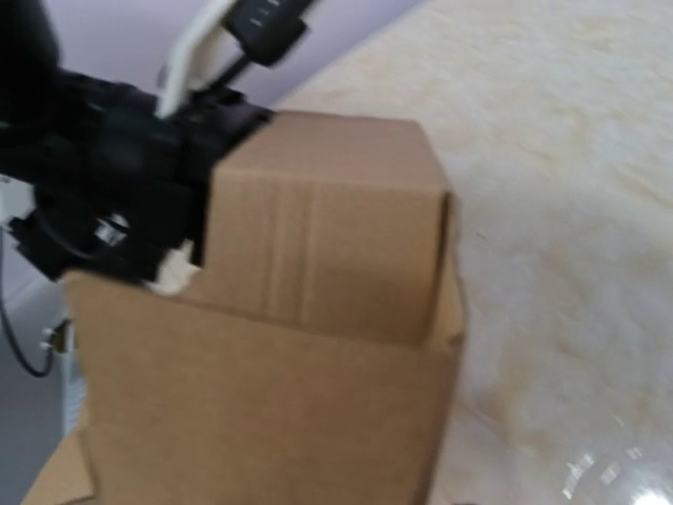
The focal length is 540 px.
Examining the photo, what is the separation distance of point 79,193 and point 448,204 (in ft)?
0.545

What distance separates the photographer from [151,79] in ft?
2.271

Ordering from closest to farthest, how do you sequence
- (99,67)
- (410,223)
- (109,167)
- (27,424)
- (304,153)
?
(410,223) → (304,153) → (109,167) → (27,424) → (99,67)

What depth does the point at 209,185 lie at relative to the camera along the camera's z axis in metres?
0.190

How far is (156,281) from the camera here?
0.670ft

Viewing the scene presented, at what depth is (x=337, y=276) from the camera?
0.412ft

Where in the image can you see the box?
(263,421)

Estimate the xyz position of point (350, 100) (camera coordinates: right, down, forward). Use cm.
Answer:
(2.3, -18.3, 63.0)

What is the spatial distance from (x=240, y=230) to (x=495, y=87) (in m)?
0.449

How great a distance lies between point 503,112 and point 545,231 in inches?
6.36

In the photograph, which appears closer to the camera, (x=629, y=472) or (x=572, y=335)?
(x=629, y=472)

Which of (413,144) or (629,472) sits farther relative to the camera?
(629,472)

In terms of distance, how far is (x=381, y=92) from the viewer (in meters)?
0.609

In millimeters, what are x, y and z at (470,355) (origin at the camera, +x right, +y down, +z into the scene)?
(87, 64, 326)

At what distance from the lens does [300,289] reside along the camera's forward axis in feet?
0.417

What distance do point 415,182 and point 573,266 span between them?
0.247 m

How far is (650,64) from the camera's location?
16.49 inches

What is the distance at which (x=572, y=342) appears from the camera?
297 mm
